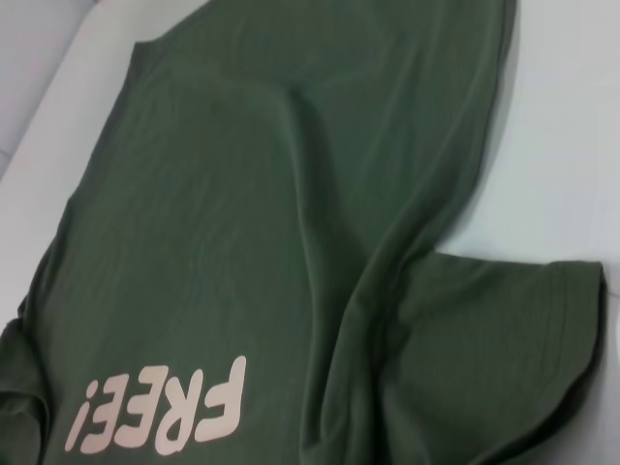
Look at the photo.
Input: how far away is the point at (420, 384) from the camera in this shot
In centimeters, please.
Output: 26.5 cm, roughly.
Input: Tell me if the point at (162, 312) is farther away than the point at (449, 394).
Output: Yes
Input: Does the gap between the lens and the point at (198, 110) exceed 100 cm?
Output: No
Input: quick check: the point at (545, 279) or the point at (155, 234) closer to cam?
Output: That would be the point at (545, 279).
Input: Where along the depth axis is the point at (69, 120), counting from the camera (centimeters)?
Output: About 86.8 cm.
Input: Can you estimate how far the point at (449, 394) is from the point at (420, 384) (centimeters)?
Output: ~1.5 cm
